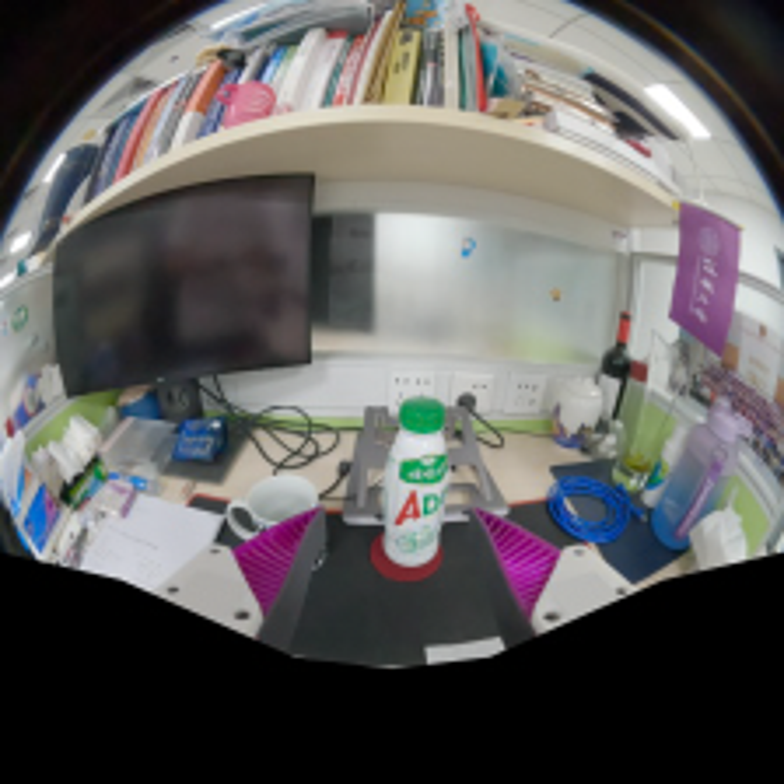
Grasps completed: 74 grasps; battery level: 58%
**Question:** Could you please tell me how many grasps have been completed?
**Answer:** 74 grasps have been completed.

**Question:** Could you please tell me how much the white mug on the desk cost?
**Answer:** I can't tell the mug's price from the photo.

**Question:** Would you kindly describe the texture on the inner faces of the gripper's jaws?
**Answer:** Ridged, with parallel magenta ribs

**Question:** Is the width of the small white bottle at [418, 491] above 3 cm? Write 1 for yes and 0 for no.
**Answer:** 1

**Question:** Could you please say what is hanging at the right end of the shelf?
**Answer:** It is a purple pennant-like flag with white markings.

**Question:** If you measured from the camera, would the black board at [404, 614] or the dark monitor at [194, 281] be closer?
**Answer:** That would be the black board.

